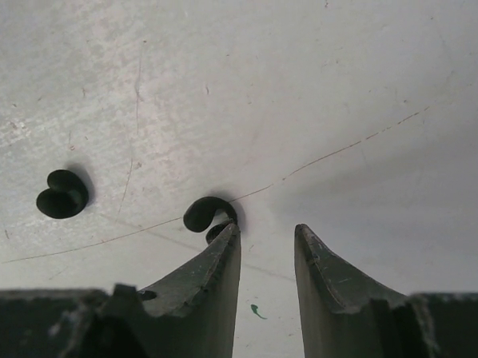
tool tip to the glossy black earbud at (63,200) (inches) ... 4
